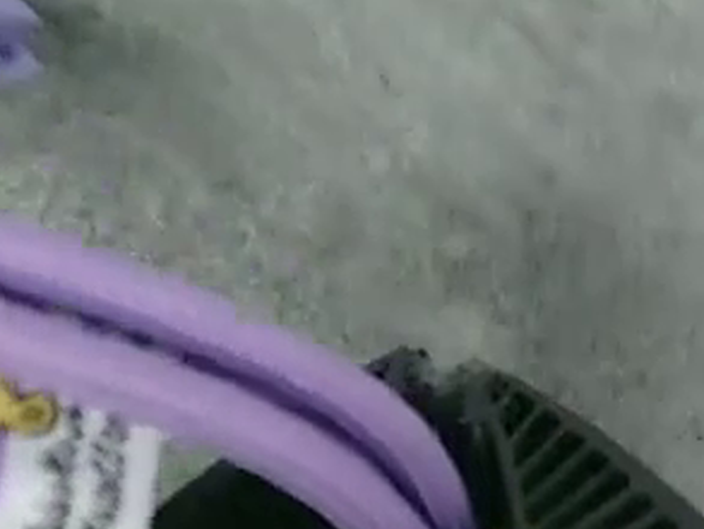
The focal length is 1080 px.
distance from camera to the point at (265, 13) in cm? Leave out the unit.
31.6
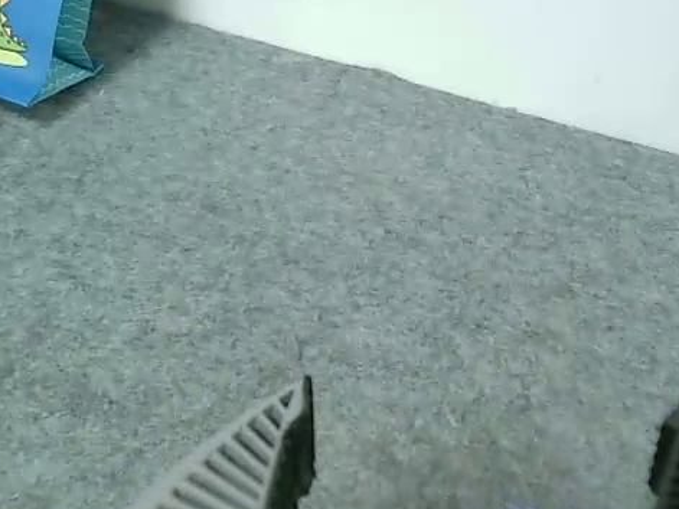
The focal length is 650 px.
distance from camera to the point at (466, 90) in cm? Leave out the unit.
51.3
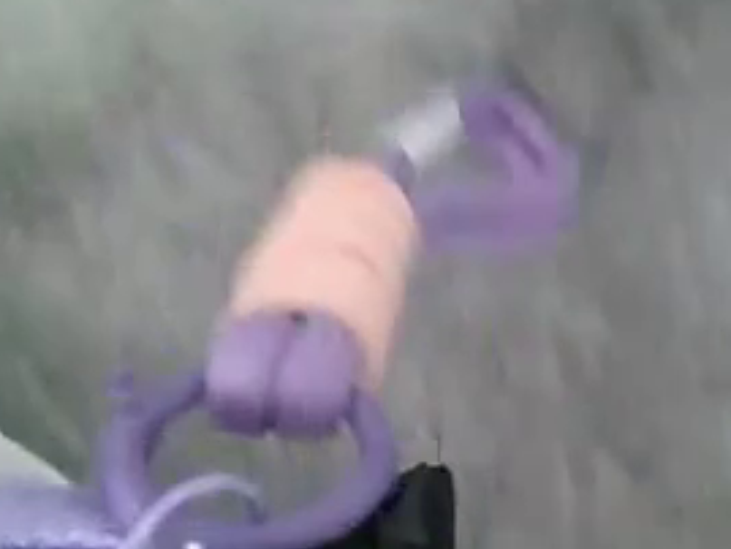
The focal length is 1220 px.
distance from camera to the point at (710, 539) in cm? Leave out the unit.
23.2
